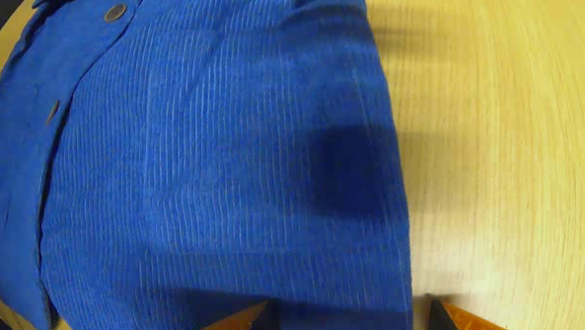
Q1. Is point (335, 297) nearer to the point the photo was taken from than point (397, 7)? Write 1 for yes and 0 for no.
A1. 1

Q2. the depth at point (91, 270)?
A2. 0.147 m

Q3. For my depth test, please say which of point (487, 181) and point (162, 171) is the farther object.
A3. point (162, 171)

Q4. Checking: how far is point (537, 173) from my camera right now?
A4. 0.117 m

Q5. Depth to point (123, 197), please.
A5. 0.154 m

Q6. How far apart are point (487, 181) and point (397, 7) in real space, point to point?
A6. 0.125 m

